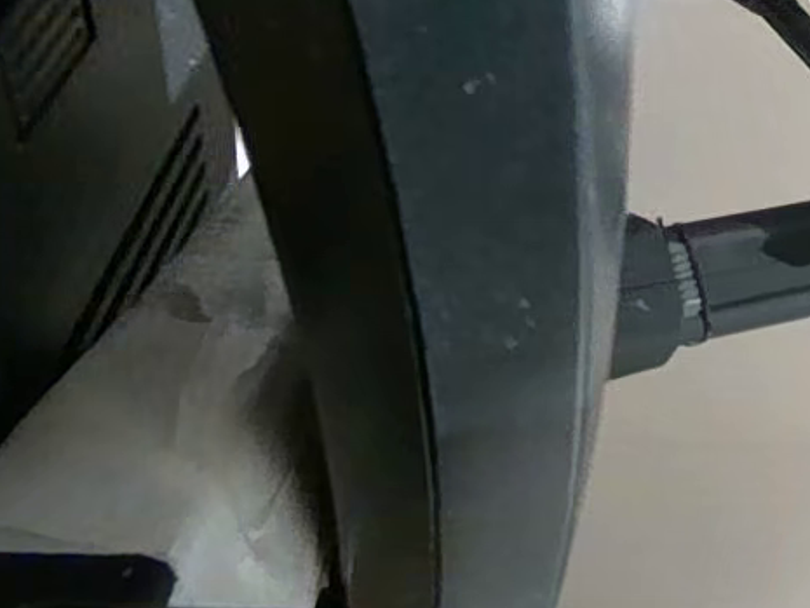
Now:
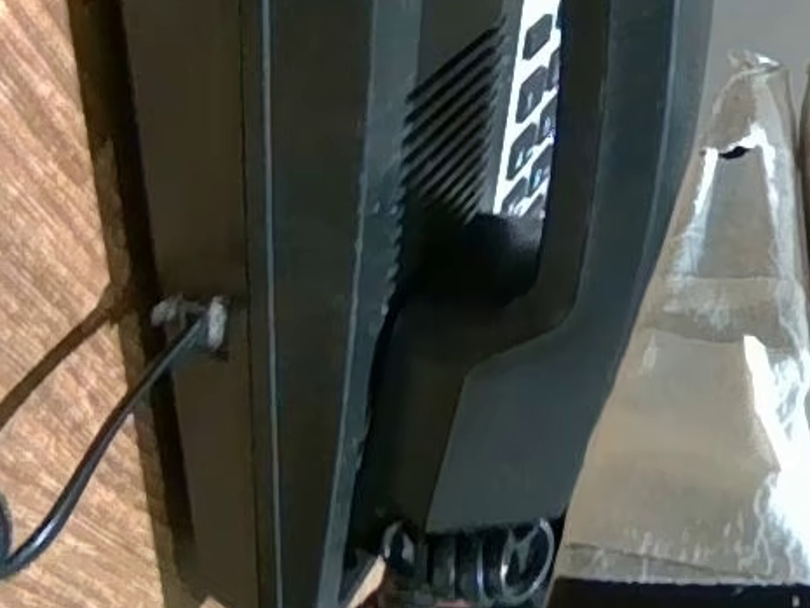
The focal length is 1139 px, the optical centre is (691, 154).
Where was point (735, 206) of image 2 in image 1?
moved
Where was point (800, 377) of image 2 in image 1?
moved
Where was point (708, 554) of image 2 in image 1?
moved
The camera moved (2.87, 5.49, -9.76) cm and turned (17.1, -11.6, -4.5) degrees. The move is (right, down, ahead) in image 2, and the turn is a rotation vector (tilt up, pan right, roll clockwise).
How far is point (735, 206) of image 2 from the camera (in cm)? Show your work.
In image 1: it moved, so can't triangulate
Depth ≈ 10.2 cm
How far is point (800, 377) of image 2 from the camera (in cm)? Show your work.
In image 1: it moved, so can't triangulate
Depth ≈ 8.3 cm
